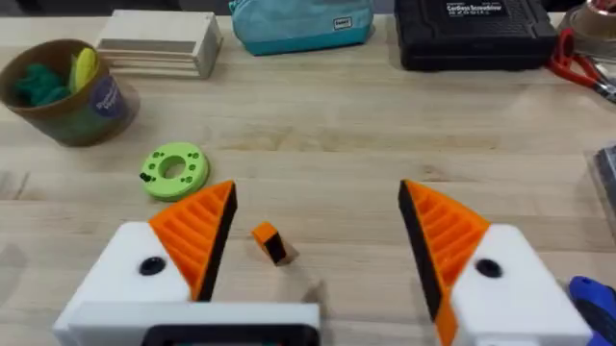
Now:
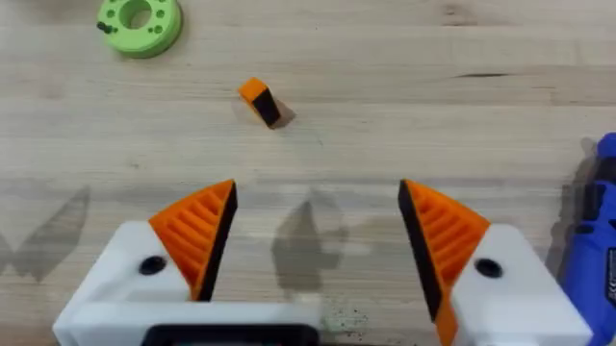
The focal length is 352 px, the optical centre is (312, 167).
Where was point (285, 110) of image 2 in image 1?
[290, 249]
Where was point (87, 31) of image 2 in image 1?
[130, 180]
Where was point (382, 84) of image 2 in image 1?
[374, 228]
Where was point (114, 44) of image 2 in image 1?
[150, 190]
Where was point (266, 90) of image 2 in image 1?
[276, 233]
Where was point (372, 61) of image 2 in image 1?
[365, 209]
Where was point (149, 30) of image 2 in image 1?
[181, 179]
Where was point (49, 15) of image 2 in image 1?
[101, 166]
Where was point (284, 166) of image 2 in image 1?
[287, 302]
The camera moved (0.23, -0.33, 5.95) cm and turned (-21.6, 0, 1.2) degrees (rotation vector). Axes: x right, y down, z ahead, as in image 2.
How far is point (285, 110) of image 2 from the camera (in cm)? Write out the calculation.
Match in image 1: (290, 249)
Lens distortion: small
Corrected for the turn = (290, 249) rotated by (21.6, 0, -1.2) degrees = (291, 115)
Disparity in x = 291 - 285 = 6 px, too small to triangulate
Estimated depth ≈ 38.6 cm
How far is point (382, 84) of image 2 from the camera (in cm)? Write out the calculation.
Match in image 1: (374, 228)
Lens distortion: small
Corrected for the turn = (374, 228) rotated by (21.6, 0, -1.2) degrees = (374, 92)
Disparity in x = 374 - 382 = -8 px, too small to triangulate
Estimated depth ≈ 38.5 cm
